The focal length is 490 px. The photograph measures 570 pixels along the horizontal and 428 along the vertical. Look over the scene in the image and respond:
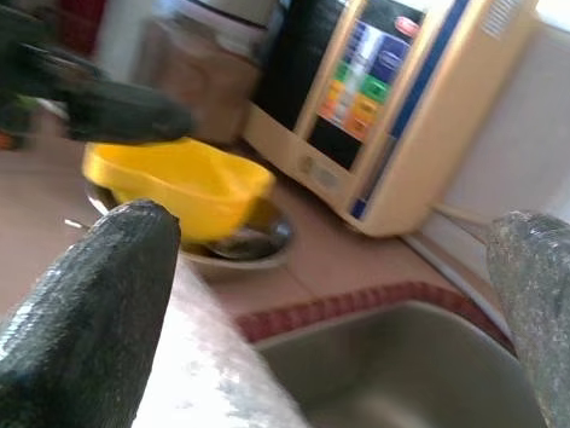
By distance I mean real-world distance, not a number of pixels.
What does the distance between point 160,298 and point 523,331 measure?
2.57 inches

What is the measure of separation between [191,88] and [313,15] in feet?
0.499

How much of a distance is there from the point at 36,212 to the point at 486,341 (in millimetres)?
405

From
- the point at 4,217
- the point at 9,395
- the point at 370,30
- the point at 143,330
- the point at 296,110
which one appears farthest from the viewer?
the point at 296,110

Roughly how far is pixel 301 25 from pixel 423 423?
440 millimetres

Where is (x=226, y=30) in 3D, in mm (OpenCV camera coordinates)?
(-62, -192, 506)

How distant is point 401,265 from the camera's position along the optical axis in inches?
19.71

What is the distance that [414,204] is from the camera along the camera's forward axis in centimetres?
50.0

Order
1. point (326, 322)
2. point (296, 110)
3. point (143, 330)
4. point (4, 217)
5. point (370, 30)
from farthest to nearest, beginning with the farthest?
point (296, 110) > point (370, 30) > point (326, 322) > point (4, 217) > point (143, 330)

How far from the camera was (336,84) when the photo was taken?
48.7cm

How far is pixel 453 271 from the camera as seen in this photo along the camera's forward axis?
0.513 metres

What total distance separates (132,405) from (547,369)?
0.067 m

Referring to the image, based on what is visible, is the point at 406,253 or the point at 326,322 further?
the point at 406,253

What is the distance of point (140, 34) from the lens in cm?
58.3

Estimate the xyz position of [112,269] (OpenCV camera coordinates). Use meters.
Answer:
(-0.025, 0.008, 0.070)

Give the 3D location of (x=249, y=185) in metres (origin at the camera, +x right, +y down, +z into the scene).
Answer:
(-0.030, -0.024, 0.409)

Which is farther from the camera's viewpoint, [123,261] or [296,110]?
[296,110]

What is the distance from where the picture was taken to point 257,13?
0.540 metres

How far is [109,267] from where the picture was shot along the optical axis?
0.230ft

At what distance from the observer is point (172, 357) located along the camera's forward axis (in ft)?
0.718

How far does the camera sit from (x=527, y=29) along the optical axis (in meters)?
0.457

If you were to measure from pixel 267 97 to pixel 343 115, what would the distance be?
0.116 metres

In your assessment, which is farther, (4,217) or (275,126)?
(275,126)
